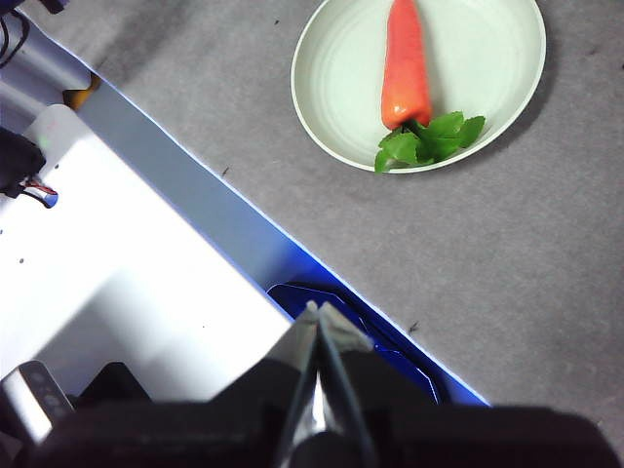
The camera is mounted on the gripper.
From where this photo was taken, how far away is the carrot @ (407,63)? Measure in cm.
33.9
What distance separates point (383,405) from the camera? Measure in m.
0.078
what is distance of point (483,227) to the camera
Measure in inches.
12.9
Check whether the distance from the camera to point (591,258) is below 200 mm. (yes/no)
no
